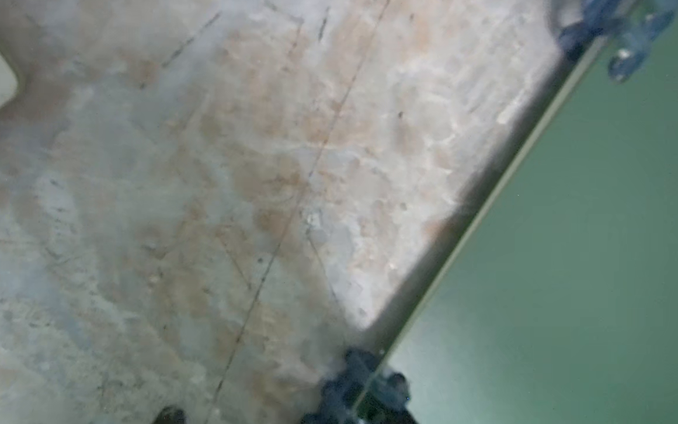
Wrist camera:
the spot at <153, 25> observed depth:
8 centimeters
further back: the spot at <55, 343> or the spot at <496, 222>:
the spot at <496, 222>
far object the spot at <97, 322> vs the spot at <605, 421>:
the spot at <605, 421>
